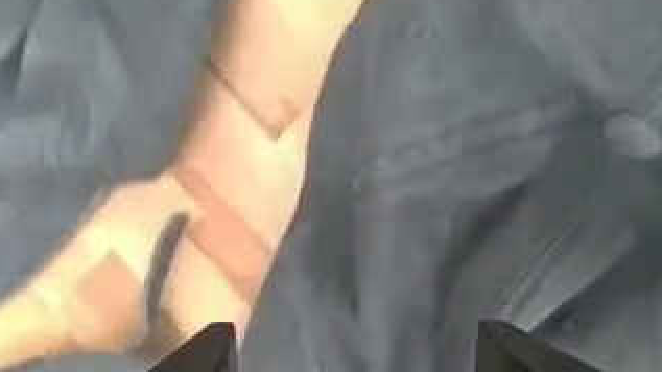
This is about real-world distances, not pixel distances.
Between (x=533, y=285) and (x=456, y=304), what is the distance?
0.92 inches

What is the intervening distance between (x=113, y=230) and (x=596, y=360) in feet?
0.677

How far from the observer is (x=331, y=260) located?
220 millimetres

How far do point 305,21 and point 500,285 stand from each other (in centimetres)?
13.9

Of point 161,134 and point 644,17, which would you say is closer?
point 644,17

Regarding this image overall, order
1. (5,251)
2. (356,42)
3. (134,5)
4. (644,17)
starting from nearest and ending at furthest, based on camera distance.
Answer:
1. (644,17)
2. (356,42)
3. (134,5)
4. (5,251)

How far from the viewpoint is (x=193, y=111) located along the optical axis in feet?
0.957

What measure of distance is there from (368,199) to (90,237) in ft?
0.511

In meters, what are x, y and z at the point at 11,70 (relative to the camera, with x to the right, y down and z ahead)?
(-0.135, -0.049, 0.284)

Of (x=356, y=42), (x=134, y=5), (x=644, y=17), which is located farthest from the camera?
(x=134, y=5)

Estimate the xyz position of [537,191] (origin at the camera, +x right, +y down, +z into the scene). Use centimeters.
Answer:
(6.1, 0.2, 20.4)

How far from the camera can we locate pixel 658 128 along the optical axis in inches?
7.59

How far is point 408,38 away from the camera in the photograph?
0.661 feet

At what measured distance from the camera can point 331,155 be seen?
0.224 m

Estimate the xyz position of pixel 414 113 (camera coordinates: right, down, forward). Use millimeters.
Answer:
(24, -21, 202)

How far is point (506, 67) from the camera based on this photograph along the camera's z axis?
0.202 meters

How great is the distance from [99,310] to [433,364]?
16.7 cm

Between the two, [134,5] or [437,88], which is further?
[134,5]

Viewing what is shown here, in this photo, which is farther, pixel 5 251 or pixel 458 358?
pixel 5 251

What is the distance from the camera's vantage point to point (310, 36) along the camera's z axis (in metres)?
0.281

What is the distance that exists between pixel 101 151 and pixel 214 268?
0.067 m

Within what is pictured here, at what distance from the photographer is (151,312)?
295 millimetres

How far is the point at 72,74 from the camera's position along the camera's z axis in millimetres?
267
